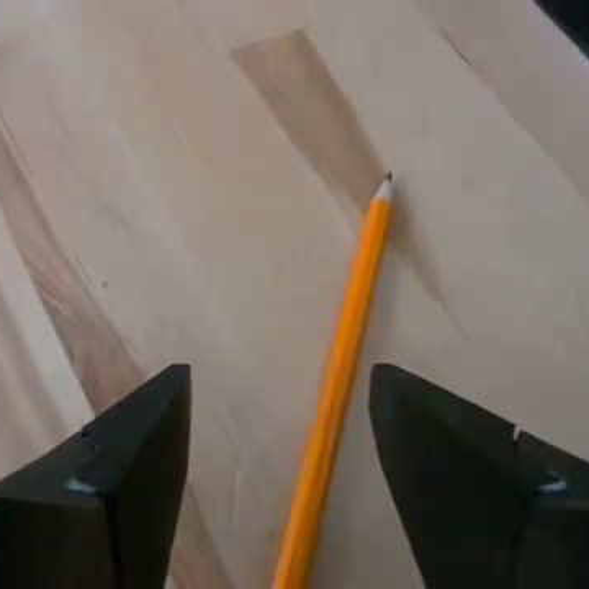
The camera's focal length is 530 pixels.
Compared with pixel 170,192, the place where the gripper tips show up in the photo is lower.
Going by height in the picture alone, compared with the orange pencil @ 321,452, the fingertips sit higher.
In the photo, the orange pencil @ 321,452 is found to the right of the gripper.
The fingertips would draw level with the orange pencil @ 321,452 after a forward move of 1in.
